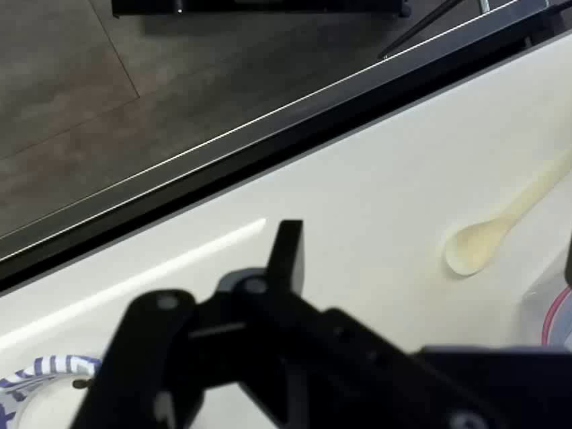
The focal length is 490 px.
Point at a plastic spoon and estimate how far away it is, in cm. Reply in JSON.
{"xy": [471, 245], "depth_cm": 38.9}
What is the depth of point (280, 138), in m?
0.411
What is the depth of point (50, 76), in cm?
113.2
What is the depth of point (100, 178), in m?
1.172
